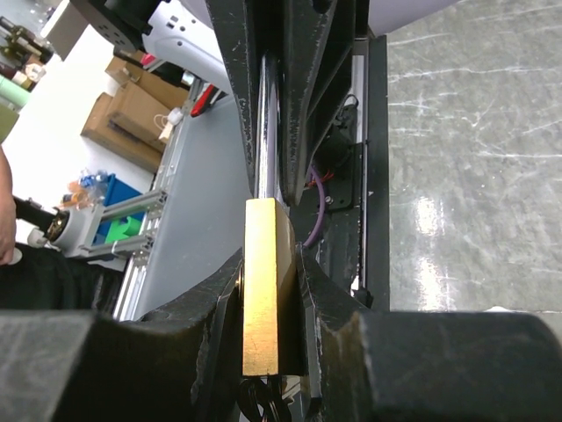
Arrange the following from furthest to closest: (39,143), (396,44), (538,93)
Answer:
(39,143), (396,44), (538,93)

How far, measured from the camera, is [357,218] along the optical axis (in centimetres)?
49.8

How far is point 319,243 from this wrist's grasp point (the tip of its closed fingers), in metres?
0.372

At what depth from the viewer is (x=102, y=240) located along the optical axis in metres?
0.950

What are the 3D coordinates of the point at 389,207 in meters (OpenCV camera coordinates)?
(0.142, -0.002, 0.478)

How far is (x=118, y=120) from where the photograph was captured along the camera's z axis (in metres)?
2.243

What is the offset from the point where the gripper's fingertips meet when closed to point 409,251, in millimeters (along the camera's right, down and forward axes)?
(159, 35, 285)

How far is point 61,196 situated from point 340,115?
210.2cm

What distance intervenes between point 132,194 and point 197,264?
156.5 cm

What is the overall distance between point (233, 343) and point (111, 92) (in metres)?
2.817

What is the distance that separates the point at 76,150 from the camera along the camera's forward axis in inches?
87.10

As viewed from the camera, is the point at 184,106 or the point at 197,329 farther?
the point at 184,106

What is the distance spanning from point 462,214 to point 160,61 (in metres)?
1.250

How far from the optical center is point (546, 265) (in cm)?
34.5

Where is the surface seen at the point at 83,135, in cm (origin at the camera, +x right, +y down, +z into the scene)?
(-134.4, -48.3, 226.3)

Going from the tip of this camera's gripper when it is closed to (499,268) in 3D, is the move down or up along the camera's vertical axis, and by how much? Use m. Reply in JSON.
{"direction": "down", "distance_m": 0.046}

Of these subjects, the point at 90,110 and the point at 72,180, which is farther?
the point at 90,110

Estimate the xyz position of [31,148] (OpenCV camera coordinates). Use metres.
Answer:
(-1.525, -0.362, 2.034)

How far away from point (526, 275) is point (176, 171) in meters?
0.751

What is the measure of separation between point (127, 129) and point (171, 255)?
190.4 centimetres

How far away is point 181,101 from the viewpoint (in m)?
2.444

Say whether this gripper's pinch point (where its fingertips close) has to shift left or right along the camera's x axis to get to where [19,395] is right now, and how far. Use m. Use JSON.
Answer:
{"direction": "left", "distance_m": 0.018}

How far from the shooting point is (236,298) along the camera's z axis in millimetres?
107

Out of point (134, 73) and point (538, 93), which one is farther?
point (134, 73)

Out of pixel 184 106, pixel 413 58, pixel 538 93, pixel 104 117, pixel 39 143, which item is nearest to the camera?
pixel 538 93

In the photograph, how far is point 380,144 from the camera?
0.537 m

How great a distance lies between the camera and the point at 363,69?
628 mm
